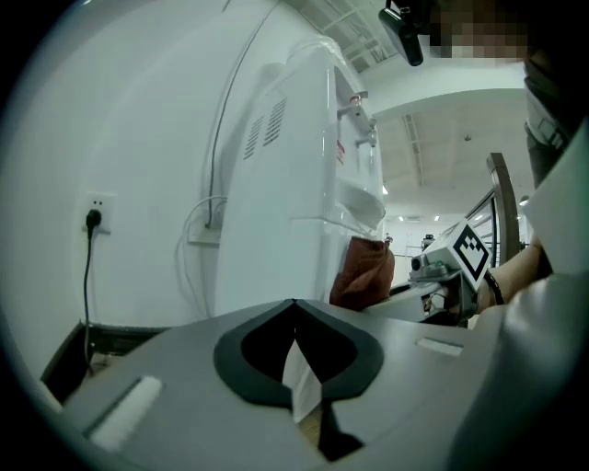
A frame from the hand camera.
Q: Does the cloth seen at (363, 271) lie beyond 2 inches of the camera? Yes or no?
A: Yes.
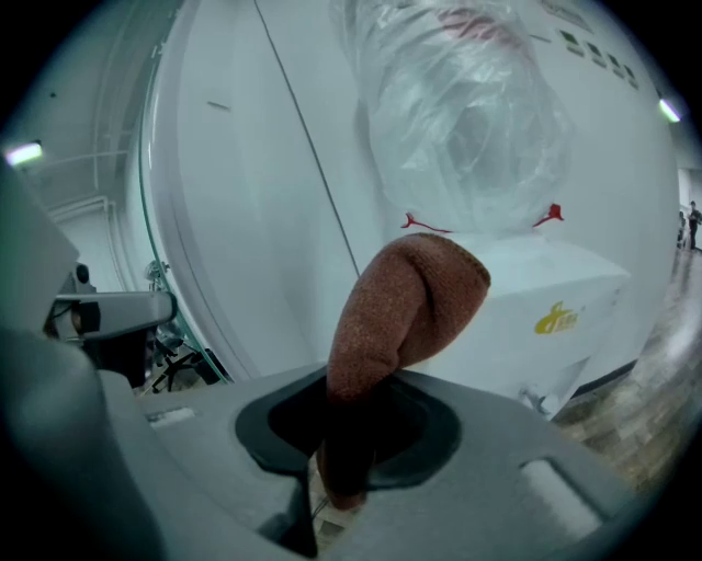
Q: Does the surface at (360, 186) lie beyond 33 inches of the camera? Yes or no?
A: No.
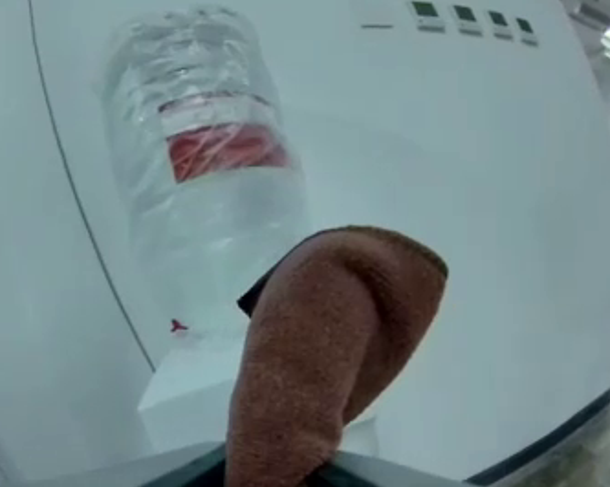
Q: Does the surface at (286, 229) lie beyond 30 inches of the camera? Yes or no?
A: No.
